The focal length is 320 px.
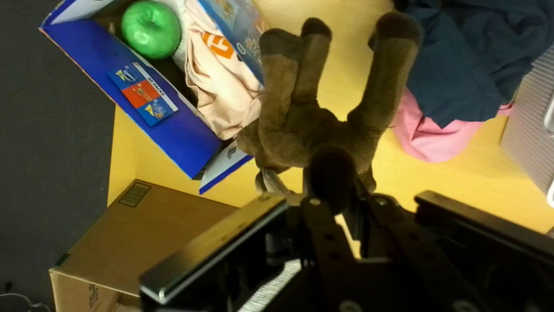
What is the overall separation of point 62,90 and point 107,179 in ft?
1.613

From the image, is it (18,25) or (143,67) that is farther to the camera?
(18,25)

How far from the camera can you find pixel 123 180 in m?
0.716

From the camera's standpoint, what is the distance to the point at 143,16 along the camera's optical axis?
42.2cm

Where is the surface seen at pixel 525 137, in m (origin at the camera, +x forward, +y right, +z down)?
(0.496, 0.388, -0.030)

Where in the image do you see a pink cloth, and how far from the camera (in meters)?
(435, 134), 0.517 meters

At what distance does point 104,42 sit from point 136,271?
35.9 cm

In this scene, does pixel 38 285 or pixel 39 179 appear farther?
pixel 38 285

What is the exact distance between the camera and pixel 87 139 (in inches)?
62.42

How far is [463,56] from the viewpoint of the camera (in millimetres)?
414

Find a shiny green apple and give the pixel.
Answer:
(151, 29)

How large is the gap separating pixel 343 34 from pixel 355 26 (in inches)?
0.86

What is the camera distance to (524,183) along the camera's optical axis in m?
0.601

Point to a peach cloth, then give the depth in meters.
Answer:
[216,82], 0.434 meters

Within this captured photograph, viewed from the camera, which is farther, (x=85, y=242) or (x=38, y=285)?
(x=38, y=285)

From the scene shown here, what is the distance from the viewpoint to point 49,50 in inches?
54.19

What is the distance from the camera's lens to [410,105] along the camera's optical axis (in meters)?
0.509

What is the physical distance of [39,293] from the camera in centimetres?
229.3

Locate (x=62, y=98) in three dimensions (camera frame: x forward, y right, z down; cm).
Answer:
(148.8, -100.6, -27.0)

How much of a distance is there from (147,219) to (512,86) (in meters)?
0.654
